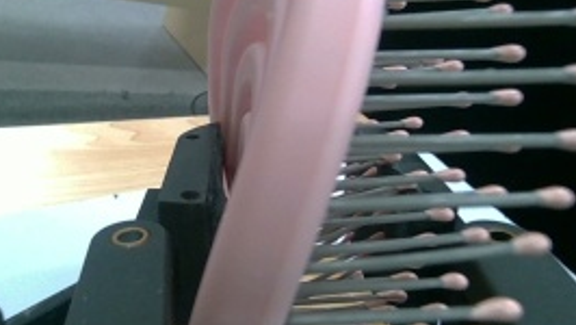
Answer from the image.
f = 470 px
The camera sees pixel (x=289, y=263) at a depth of 2.1 in.
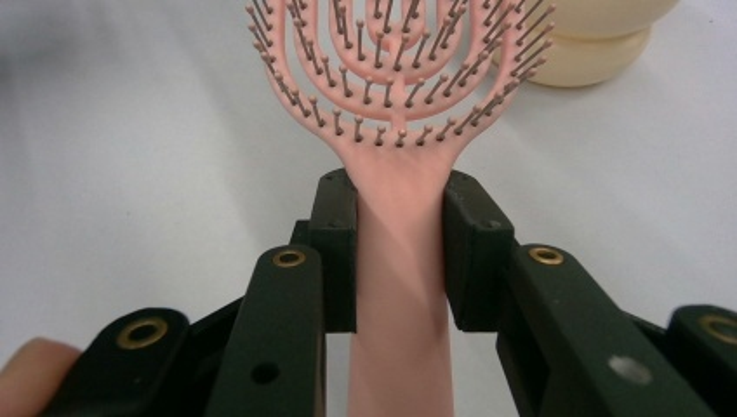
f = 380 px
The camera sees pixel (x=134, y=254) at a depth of 6.8 in.
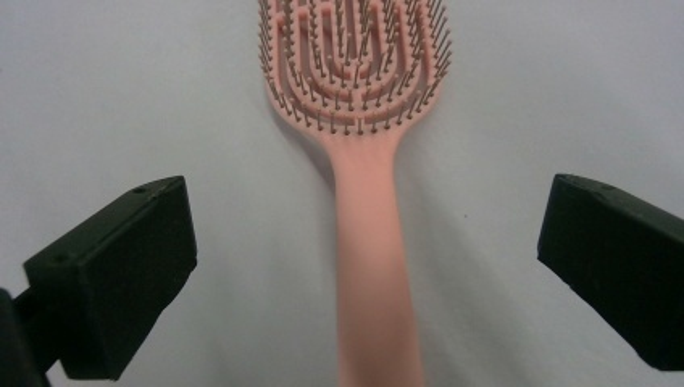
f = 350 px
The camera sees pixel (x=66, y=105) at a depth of 6.1 in.
